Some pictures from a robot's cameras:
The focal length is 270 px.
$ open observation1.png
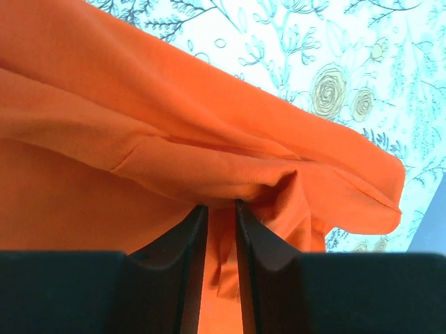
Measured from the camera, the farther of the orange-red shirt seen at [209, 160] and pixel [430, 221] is pixel [430, 221].
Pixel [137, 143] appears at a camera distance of 0.12 metres.
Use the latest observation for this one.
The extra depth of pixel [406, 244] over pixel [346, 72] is 0.15 metres.
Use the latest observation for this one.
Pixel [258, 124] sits 0.15 metres from the camera.
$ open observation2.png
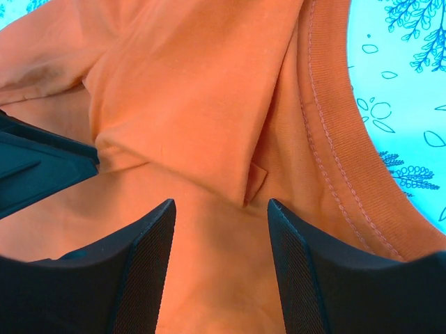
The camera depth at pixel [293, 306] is 0.10 metres.
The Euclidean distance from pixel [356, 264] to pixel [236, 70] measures 0.11 metres.
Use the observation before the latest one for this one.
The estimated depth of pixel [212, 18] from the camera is 0.13 metres.
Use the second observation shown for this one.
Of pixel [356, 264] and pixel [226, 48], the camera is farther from pixel [226, 48].
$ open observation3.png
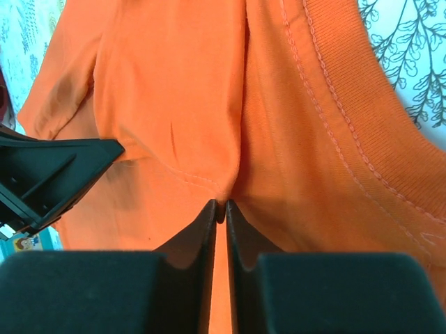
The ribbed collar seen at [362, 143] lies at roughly 0.10 metres from the camera.
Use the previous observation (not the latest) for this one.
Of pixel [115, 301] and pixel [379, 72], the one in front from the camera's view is pixel [115, 301].
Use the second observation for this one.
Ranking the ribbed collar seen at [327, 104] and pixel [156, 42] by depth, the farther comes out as pixel [156, 42].
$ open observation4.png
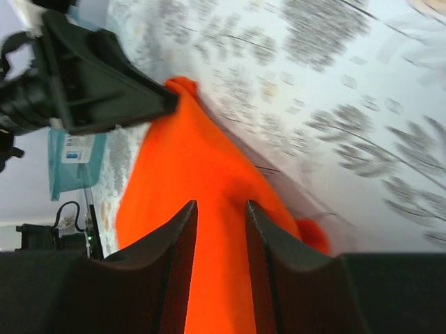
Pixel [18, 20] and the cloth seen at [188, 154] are 0.57 metres apart.
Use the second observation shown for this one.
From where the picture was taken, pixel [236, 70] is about 0.15 metres away.
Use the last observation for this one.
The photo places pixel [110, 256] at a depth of 0.07 metres.
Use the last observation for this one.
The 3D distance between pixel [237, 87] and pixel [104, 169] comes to 0.42 metres.
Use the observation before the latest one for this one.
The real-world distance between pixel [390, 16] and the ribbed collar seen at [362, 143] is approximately 0.04 metres.
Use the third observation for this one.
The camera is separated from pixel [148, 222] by 0.25 metres.
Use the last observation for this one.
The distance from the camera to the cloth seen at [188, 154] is 0.21 metres.
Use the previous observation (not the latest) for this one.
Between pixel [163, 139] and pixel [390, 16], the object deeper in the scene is pixel [163, 139].
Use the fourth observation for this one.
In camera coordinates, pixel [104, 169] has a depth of 0.54 metres.
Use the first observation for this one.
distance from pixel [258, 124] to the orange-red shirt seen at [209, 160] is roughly 0.04 metres
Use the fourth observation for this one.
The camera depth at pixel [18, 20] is 0.54 metres.
